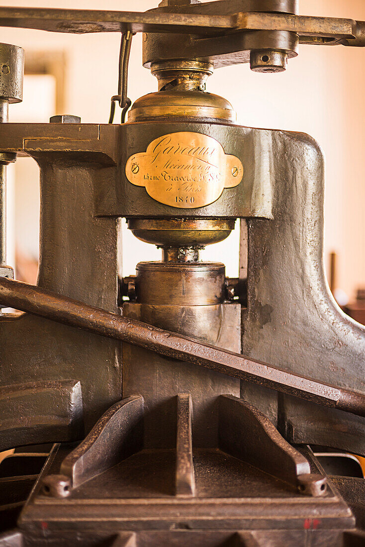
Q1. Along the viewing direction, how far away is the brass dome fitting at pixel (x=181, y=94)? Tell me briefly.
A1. 4.4 feet, roughly.

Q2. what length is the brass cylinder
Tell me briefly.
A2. Approximately 0.4 feet.

